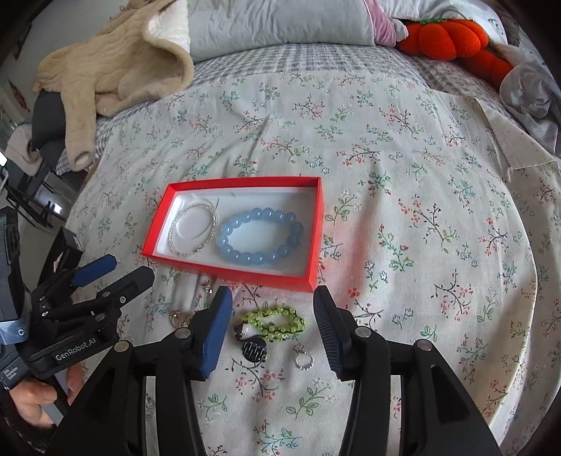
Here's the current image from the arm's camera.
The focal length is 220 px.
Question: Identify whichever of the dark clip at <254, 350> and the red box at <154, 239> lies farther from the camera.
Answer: red box

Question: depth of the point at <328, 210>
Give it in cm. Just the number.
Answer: 23.6

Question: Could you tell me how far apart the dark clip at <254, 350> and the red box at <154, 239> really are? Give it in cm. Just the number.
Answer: 16.3

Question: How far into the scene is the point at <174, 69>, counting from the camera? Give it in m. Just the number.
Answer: 0.448

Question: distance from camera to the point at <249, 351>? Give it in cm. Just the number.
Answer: 18.4

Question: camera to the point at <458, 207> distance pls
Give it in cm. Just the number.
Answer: 19.2

